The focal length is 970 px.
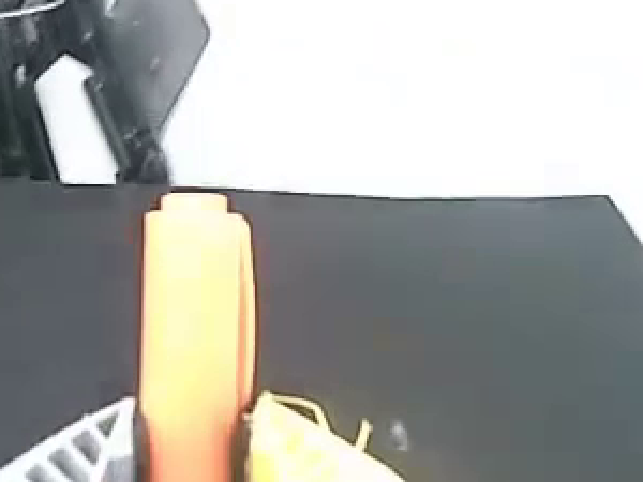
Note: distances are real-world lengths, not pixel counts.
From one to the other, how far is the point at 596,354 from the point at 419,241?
0.14m

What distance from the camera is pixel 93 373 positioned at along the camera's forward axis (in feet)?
1.55

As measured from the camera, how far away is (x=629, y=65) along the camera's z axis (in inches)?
31.34

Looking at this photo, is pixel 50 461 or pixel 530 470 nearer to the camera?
pixel 50 461

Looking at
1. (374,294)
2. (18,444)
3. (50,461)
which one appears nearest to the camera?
(50,461)

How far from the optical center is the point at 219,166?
4.127ft

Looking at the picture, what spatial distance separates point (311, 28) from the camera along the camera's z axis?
3.647 ft

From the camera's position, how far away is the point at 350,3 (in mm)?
1060

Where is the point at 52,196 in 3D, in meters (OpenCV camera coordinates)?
(-0.149, -0.024, 0.529)

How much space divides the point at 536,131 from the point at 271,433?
0.78m

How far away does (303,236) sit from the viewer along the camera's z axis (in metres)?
0.61

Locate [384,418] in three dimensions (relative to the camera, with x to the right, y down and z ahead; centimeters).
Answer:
(3.4, 9.6, 54.8)

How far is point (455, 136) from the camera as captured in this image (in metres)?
0.94

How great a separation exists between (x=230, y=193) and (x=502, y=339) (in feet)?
0.63

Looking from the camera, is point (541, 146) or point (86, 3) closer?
point (541, 146)

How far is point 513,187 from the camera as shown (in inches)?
34.87

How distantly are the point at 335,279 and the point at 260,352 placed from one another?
0.08 m

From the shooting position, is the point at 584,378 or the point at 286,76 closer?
the point at 584,378

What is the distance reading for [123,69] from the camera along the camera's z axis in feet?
4.64

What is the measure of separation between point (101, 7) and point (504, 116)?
0.84m

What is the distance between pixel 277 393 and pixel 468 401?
0.12 meters

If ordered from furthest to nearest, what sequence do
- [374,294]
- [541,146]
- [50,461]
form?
1. [541,146]
2. [374,294]
3. [50,461]

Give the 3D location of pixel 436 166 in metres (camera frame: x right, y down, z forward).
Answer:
(0.110, -0.073, 0.960)
